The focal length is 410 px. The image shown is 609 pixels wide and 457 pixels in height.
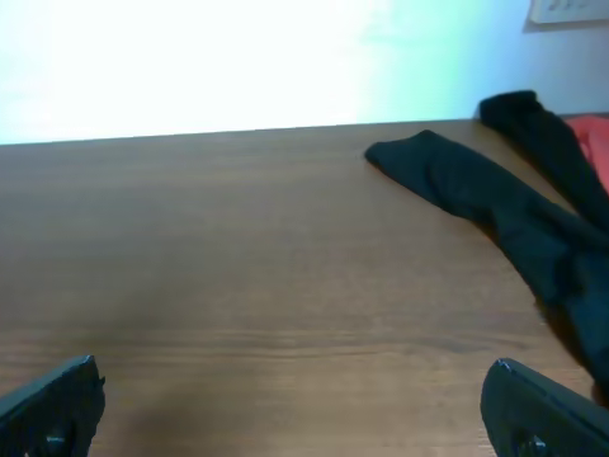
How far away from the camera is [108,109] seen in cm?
63.4

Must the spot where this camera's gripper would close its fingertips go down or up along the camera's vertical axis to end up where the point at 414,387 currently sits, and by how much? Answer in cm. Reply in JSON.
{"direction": "down", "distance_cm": 8.9}

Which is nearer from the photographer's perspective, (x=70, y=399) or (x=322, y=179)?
(x=70, y=399)

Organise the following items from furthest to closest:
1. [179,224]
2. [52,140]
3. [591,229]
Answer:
1. [52,140]
2. [179,224]
3. [591,229]

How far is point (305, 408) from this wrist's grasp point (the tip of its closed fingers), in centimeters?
23.8

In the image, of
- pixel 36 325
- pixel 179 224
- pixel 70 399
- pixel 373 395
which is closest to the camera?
pixel 70 399

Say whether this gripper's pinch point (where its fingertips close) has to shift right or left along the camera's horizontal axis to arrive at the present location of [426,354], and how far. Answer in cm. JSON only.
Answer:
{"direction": "right", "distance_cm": 10.4}

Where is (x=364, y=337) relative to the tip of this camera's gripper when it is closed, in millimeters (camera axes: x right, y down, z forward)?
(55, 59, 263)

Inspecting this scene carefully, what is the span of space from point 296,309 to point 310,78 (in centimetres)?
38.7

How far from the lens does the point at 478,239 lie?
44.9cm

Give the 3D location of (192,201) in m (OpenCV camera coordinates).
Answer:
(-0.144, -0.035, 0.523)

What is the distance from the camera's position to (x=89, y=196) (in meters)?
0.541

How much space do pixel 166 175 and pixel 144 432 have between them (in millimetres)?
361

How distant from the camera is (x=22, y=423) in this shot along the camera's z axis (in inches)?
2.60

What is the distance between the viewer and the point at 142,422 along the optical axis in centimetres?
30.5

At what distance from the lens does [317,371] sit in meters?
0.334

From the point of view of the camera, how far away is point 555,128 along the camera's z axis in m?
0.579

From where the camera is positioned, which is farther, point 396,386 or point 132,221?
point 132,221

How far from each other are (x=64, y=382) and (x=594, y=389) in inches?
14.51

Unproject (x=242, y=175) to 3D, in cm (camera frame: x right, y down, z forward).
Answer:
(-8.5, -7.2, 56.4)

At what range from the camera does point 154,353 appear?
35.0cm

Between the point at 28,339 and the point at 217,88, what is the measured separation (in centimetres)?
42.6

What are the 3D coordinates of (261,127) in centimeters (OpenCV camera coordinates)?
(-7.0, -16.5, 67.0)

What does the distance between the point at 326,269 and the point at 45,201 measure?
0.393 metres

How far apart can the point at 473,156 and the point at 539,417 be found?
526mm

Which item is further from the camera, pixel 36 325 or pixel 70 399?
pixel 36 325

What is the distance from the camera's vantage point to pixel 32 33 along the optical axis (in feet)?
1.834
